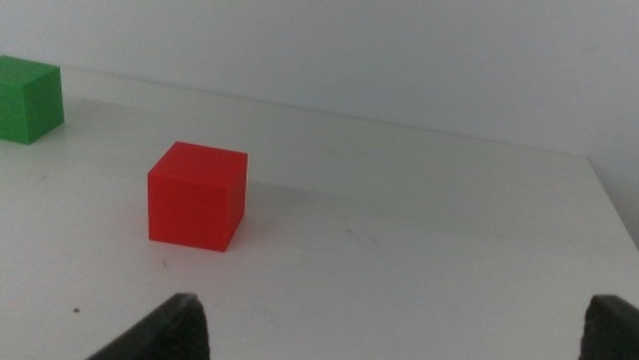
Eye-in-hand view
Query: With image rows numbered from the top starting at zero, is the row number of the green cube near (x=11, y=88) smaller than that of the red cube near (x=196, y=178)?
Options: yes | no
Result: yes
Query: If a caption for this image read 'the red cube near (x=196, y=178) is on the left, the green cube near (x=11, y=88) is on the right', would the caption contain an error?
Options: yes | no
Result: yes
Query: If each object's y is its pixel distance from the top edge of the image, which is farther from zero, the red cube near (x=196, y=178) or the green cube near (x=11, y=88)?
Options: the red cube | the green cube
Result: the red cube
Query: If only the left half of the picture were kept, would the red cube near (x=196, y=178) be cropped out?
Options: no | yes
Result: no
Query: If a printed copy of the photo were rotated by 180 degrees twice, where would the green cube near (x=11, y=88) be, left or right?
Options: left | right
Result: left
